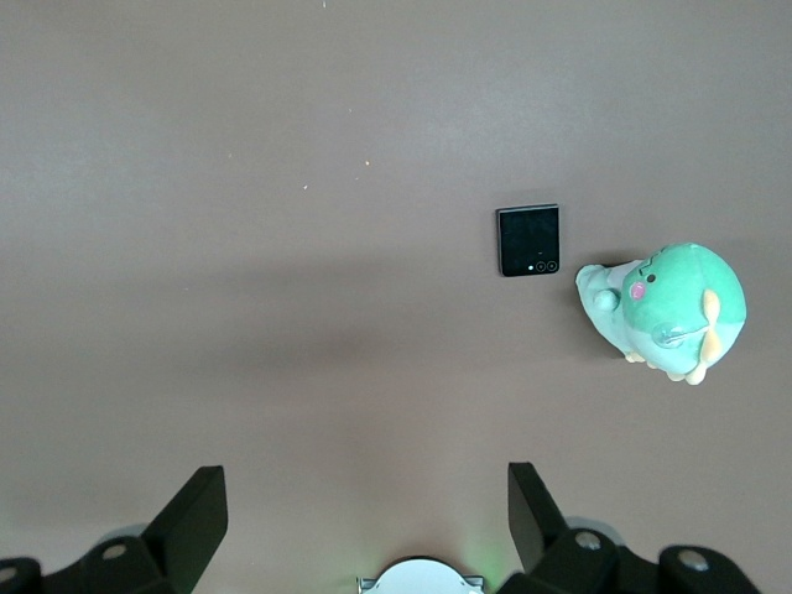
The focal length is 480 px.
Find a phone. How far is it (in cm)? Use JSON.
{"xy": [529, 248], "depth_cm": 57.9}
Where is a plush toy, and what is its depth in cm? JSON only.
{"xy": [670, 308], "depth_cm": 42.8}
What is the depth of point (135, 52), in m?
0.554
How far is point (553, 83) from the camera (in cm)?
54.3
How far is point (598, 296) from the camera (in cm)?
50.8
